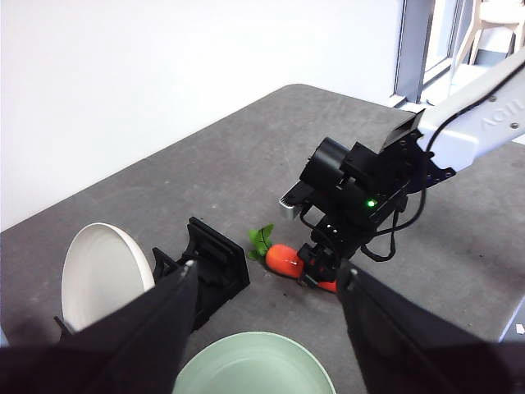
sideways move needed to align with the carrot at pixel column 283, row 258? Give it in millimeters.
23 millimeters right.
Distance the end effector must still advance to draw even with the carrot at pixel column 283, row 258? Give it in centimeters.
Roughly 37.7 centimeters.
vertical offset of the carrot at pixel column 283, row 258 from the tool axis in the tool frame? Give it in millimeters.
211 millimeters down.
